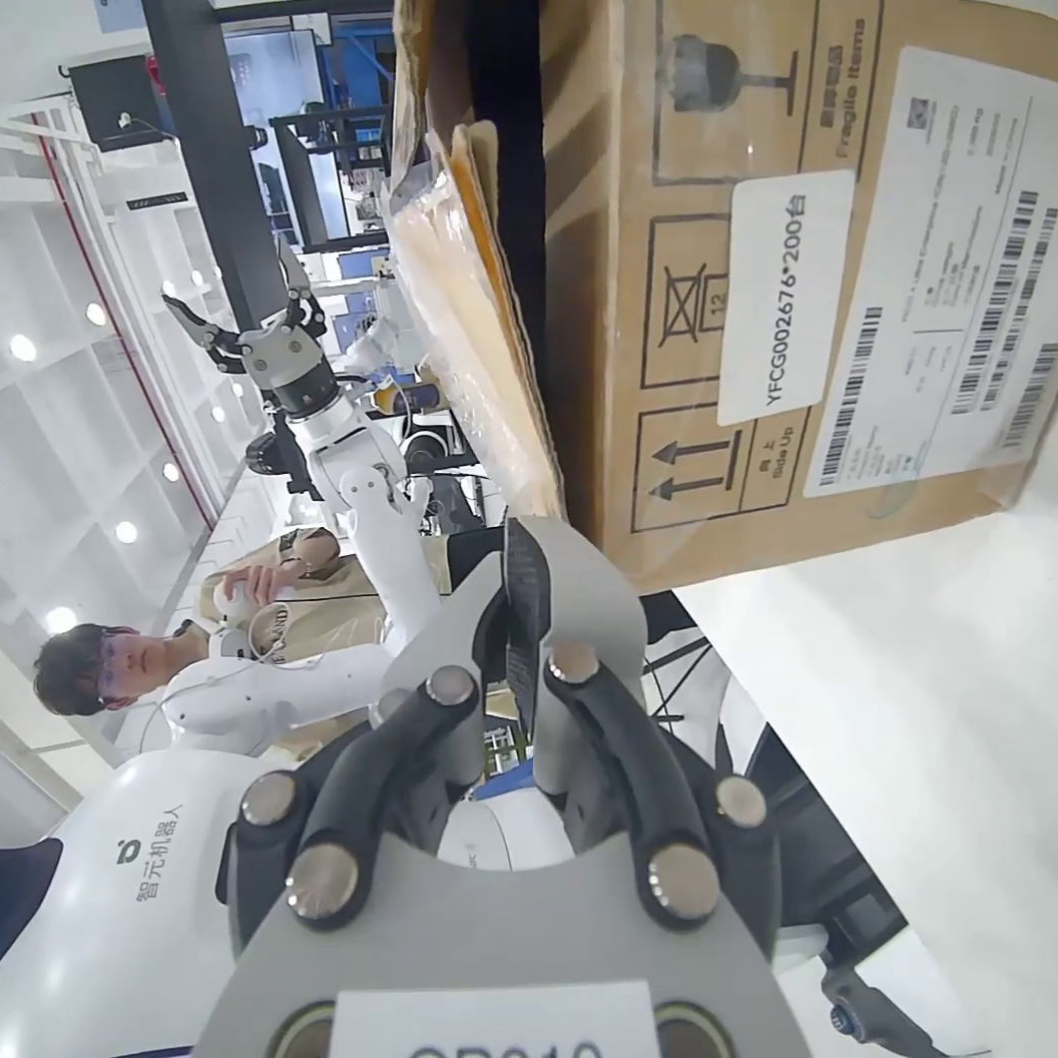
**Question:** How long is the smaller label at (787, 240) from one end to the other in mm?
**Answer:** 51 mm

